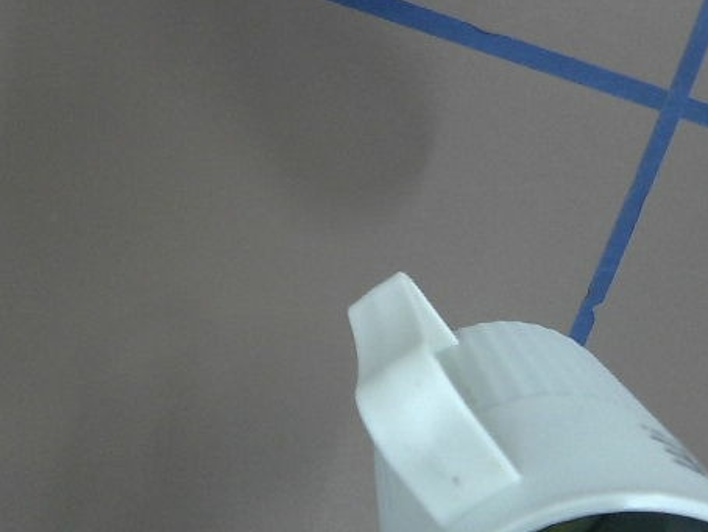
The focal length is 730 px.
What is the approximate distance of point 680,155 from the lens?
341mm

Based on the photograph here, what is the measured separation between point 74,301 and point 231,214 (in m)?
0.087

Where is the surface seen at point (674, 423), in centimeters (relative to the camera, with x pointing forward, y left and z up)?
(38.0, -16.6, -8.1)

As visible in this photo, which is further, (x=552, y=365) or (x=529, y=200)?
(x=529, y=200)

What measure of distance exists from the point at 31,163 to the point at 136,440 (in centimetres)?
14.6

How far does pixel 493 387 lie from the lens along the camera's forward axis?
0.555ft

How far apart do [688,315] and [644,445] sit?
0.243 metres

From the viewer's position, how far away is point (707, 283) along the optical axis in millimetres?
359

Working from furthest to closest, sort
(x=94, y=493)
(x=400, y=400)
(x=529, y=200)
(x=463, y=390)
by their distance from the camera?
1. (x=94, y=493)
2. (x=529, y=200)
3. (x=463, y=390)
4. (x=400, y=400)

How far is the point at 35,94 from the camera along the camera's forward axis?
0.321 m

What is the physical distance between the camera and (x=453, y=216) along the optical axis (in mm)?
344

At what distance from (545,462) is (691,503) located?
0.085ft

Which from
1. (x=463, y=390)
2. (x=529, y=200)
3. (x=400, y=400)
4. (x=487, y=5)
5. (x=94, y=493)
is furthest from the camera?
(x=94, y=493)

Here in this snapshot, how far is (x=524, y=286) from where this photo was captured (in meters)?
0.355

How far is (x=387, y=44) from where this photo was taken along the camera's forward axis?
322mm

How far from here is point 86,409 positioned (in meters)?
0.363

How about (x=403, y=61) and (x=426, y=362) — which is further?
(x=403, y=61)

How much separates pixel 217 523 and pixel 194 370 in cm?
8.6

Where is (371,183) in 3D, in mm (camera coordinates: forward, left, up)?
(338, -8, 39)

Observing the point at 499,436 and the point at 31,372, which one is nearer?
the point at 499,436

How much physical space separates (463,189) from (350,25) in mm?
91

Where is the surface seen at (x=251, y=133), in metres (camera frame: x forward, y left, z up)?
(0.330, 0.047, 0.061)

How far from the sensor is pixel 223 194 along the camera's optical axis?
33.7 centimetres
